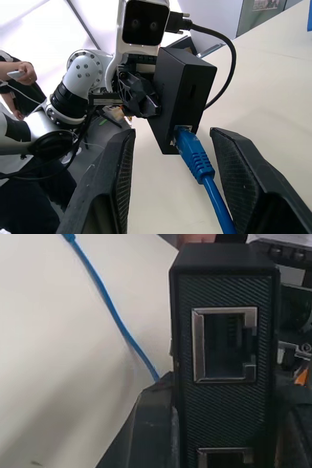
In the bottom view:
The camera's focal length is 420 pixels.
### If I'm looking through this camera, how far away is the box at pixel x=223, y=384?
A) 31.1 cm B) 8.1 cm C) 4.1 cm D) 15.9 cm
B

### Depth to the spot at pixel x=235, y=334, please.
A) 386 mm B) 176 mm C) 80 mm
C

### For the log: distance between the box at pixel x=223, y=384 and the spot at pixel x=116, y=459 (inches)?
1.0 in.

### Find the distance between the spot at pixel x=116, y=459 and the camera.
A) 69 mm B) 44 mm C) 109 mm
A

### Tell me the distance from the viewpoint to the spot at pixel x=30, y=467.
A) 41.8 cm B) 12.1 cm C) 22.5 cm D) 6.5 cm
C

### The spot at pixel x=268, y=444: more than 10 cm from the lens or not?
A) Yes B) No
B

